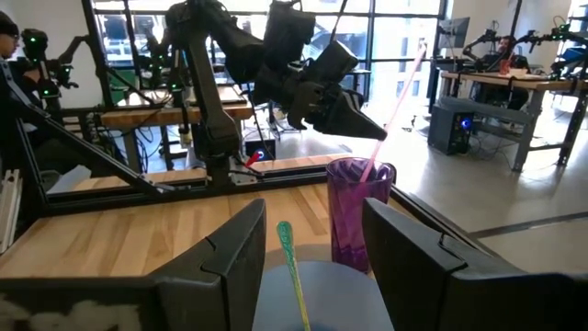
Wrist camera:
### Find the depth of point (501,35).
360.1 centimetres

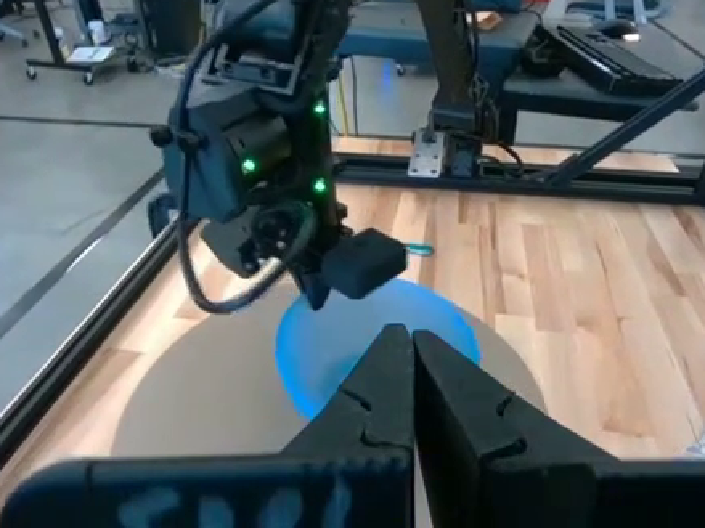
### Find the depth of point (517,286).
58.5 centimetres

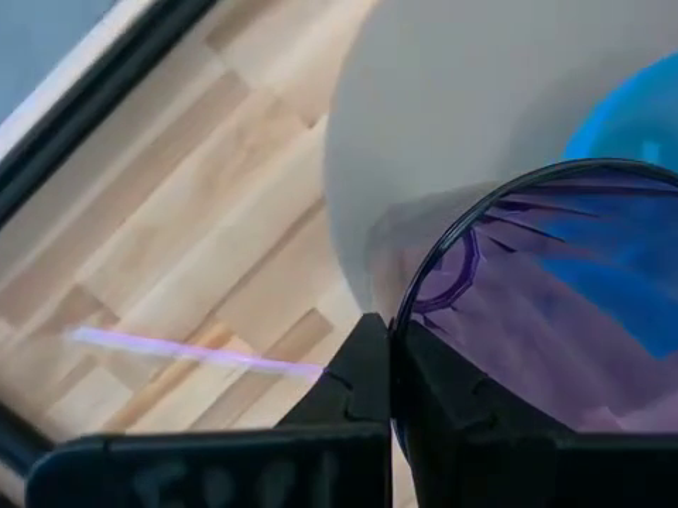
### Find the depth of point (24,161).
26.9 centimetres

